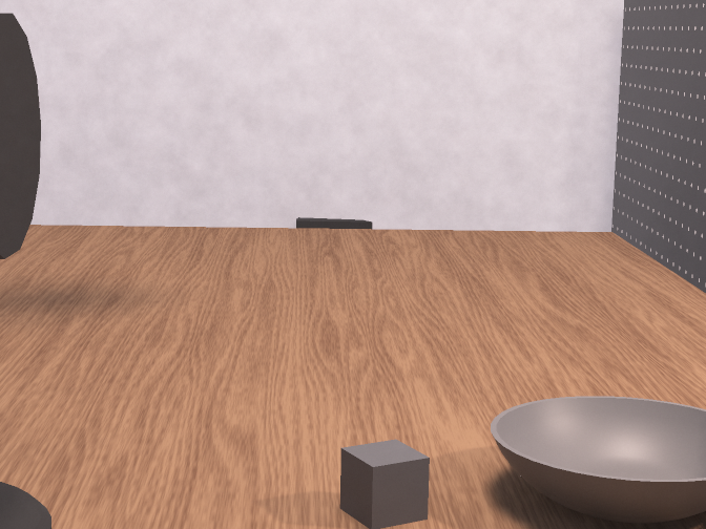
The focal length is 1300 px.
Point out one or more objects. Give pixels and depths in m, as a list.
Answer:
- block [385,484]: 0.598 m
- bowl [631,453]: 0.685 m

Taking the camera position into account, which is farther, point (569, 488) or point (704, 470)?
point (704, 470)

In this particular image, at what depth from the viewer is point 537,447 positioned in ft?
2.214

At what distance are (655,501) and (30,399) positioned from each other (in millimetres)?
398

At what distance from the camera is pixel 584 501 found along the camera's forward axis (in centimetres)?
59.4

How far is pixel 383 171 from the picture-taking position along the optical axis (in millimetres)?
2975

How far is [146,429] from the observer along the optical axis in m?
0.742

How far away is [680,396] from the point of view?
83.1cm

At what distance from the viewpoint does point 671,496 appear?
0.578m

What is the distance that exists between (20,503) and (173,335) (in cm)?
44.2

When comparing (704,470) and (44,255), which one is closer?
(704,470)

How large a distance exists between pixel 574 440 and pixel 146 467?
0.226 m

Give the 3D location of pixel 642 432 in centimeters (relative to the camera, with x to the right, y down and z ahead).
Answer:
(15.5, 9.0, 69.2)

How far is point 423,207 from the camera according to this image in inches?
117.20

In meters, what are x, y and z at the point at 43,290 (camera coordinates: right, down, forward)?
(-0.268, 0.022, 1.123)

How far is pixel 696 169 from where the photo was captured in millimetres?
2007

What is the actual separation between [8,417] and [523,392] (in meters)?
0.320
